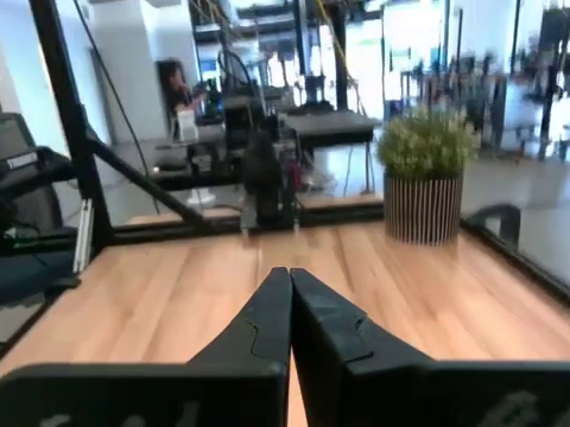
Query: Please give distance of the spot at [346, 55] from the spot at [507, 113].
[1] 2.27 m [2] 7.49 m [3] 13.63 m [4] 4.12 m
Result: [4] 4.12 m
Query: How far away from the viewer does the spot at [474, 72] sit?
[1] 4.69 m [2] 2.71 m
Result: [1] 4.69 m
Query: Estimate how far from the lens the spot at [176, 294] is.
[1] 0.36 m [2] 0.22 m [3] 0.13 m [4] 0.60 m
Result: [4] 0.60 m
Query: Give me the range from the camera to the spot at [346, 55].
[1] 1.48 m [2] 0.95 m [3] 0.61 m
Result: [1] 1.48 m
